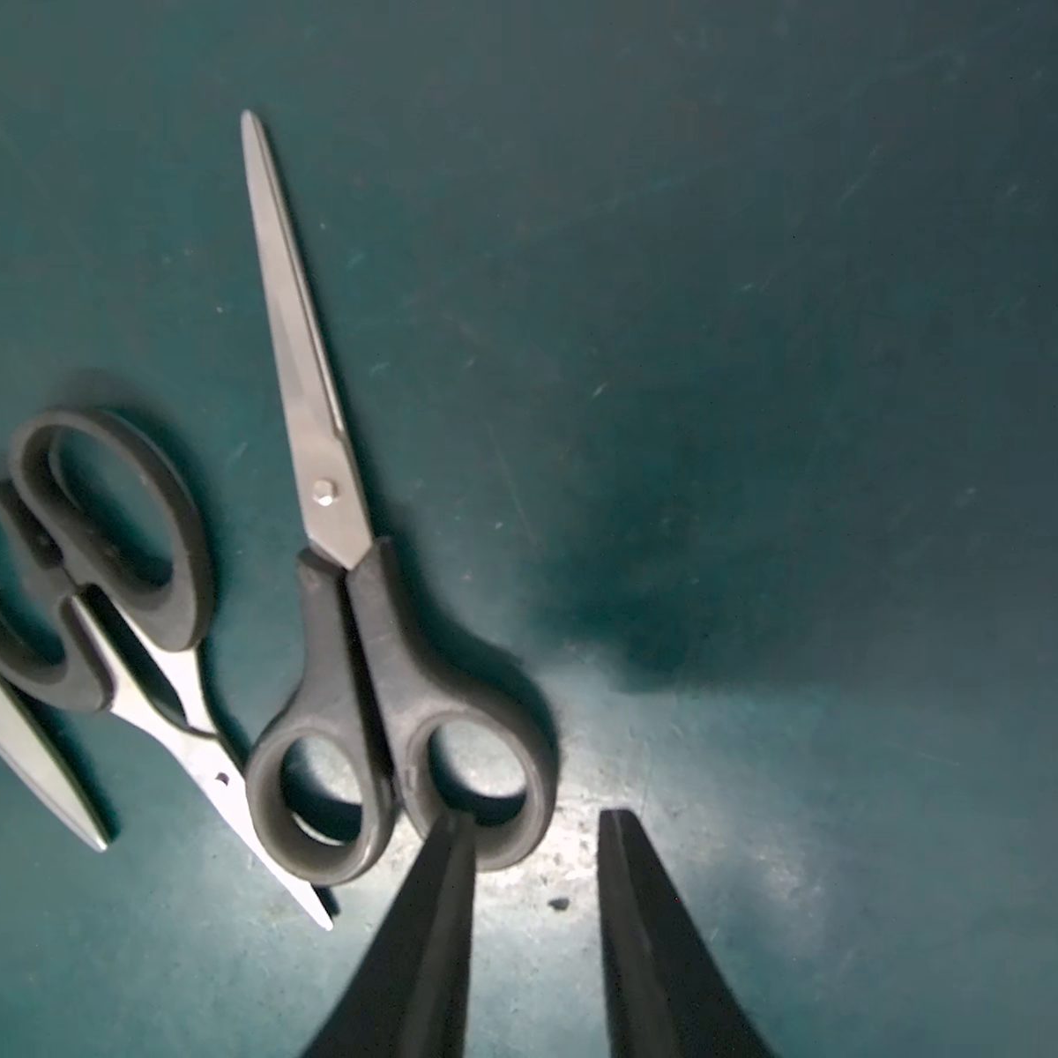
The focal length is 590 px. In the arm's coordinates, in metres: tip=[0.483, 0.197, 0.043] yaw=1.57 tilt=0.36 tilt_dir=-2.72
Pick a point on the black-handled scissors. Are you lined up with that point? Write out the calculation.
Black-handled scissors: at (422, 696)
Where the gripper would land: (513, 858)
Offset right in the image ~ -0.022 m
Offset up in the image ~ 0.015 m
Image right, in the arm's axes = (cos(yaw), sin(yaw)) = (cos(1.57), sin(1.57)) = (0.001, 1.000)
Image up, in the arm's axes = (-sin(yaw), cos(yaw)) = (-1.000, 0.001)
Move = offset right * image right + offset up * image up = -0.022 * (0.001, 1.000) + 0.015 * (-1.000, 0.001) = (-0.015, -0.022) m
Target = tip + move = (0.483, 0.197) + (-0.015, -0.022) = (0.468, 0.175) m
Length of the move = sqrt((-0.015)**2 + (-0.022)**2) = 0.027 m
Lined up (within 0.02 m)? 0.027 >= 0.02, so no
